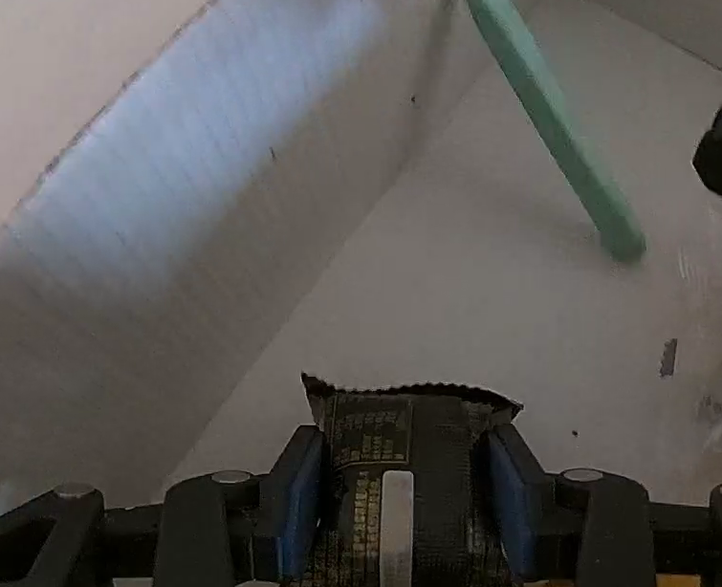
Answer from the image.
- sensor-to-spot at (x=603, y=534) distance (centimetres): 8.1
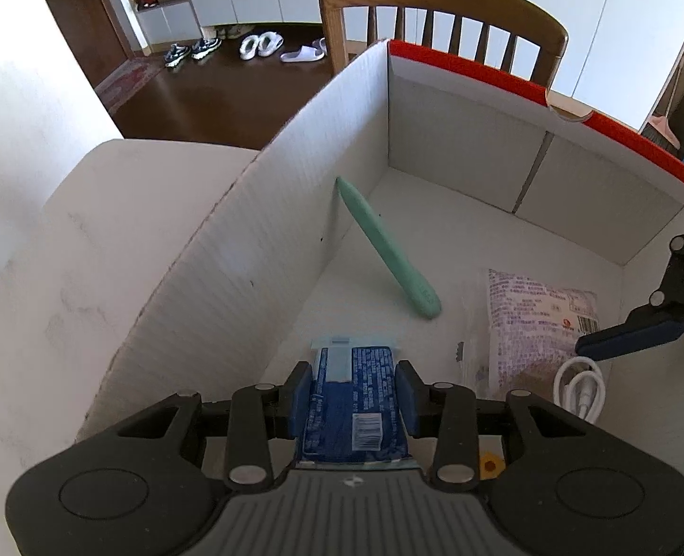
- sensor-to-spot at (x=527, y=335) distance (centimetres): 13.9
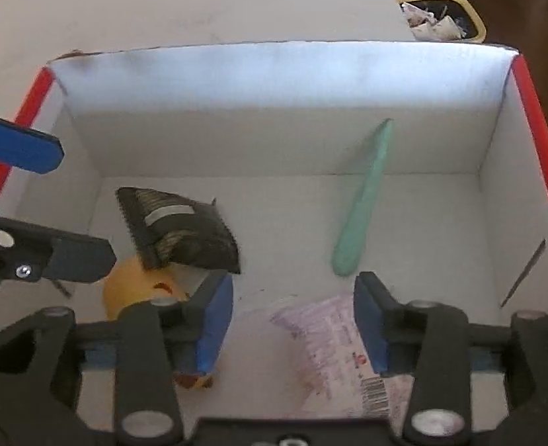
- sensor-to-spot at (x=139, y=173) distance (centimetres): 32.1
